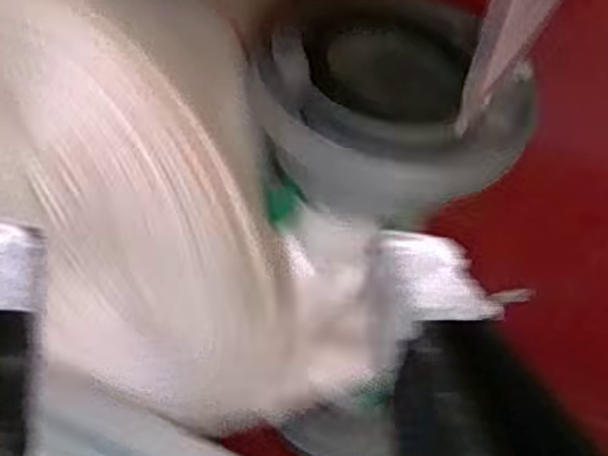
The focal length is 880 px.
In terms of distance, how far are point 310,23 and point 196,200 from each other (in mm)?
80

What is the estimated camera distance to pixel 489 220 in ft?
1.454

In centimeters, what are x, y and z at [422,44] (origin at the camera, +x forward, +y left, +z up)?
(35.2, -4.3, 6.9)

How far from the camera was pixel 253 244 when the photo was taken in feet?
1.165

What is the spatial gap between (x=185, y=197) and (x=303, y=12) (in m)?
0.084

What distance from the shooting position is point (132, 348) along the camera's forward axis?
43.7 cm

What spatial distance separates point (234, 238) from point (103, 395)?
0.179 metres

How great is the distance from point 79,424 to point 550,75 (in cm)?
29.0

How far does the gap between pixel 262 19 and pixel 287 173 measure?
6.5 cm

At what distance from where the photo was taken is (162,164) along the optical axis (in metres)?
0.331

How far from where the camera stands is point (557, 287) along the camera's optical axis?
45.8 centimetres

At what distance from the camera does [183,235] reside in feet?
1.174

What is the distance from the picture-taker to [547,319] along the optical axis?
476 mm

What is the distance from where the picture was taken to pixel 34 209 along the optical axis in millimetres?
388

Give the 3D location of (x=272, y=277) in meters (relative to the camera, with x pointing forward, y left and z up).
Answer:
(0.367, 0.014, -0.021)

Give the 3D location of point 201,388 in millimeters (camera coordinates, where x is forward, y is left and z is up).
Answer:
(439, 52, -81)

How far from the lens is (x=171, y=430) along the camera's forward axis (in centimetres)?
46.8

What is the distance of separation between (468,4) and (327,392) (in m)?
0.188
